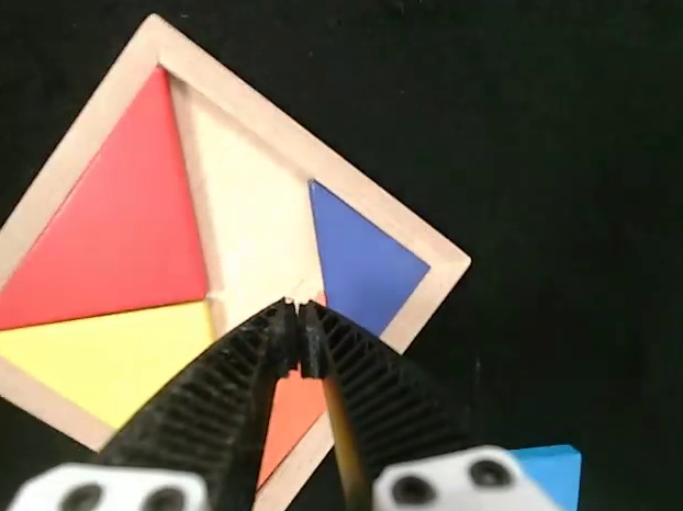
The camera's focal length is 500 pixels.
Operator: Give the depth of point <540, 150> relative to the camera. Answer in inches.
Robot: 6.6 inches
Operator: Which is closer to where the photo was taken from, point <109, 158> or point <390, 485>?
Robot: Point <390, 485>
Operator: Between point <109, 158> and point <551, 36>, how far is it, in inches?
Robot: 5.8 inches
